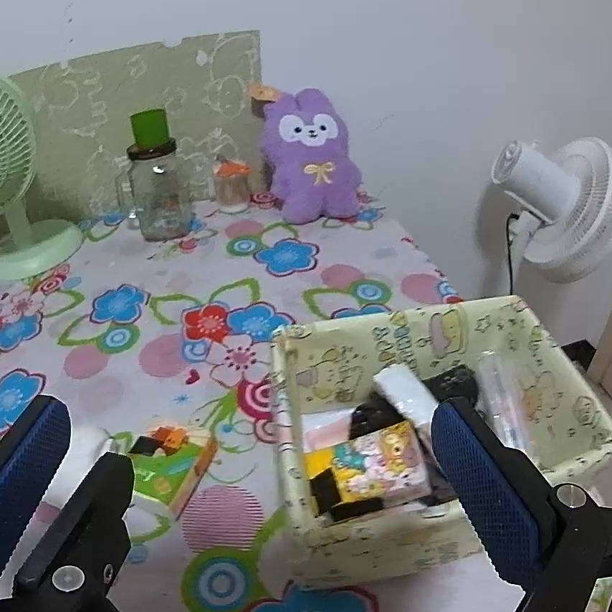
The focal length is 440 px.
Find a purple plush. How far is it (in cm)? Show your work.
Pixel: (307, 135)
Opposite edges: (272, 166), (348, 146)
Span in pixels = sqrt((348 - 272)**2 + (166 - 146)**2) = 79 px
Physical span ~ 12.1 cm
Distance = focal length * physical span / span in pixels = 440 * 12.1 / 79 = 67.4 cm
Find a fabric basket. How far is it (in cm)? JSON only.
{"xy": [326, 365], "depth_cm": 30.9}
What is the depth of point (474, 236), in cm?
88.2
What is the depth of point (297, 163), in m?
0.631
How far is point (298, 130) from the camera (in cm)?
63.9
